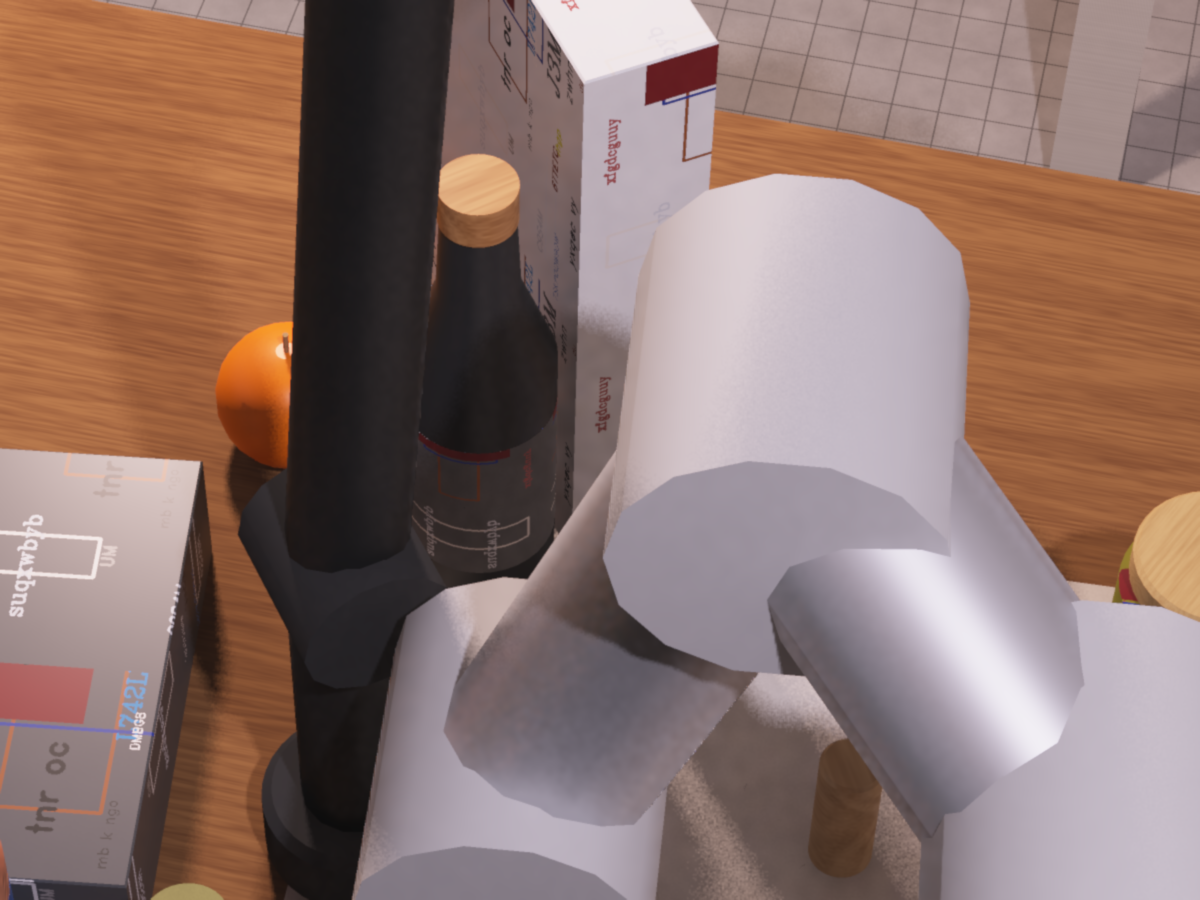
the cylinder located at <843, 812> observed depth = 1.27 meters
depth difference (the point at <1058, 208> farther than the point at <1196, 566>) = 0.30 meters
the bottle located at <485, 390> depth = 1.26 meters
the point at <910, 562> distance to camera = 0.92 meters
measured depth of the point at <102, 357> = 1.46 meters
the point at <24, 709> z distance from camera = 1.28 meters
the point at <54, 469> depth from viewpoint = 1.35 meters
